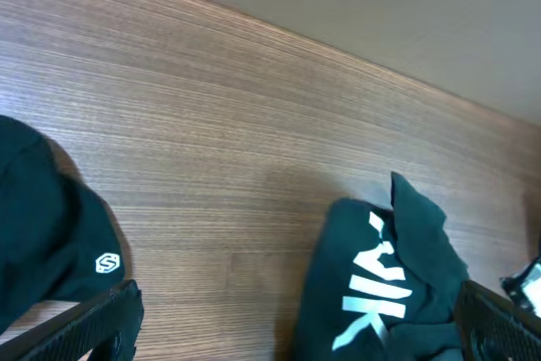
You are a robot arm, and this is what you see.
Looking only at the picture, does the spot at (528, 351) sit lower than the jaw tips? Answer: yes
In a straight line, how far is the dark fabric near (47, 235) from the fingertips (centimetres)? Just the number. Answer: 25
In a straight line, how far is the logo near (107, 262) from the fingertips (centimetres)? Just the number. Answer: 25
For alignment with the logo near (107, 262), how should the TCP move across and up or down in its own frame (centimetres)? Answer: 16 to the left, 11 down
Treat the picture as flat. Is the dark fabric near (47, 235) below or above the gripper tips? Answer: above
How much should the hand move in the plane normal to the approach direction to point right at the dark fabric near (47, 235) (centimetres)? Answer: 20 to the left, 7 down
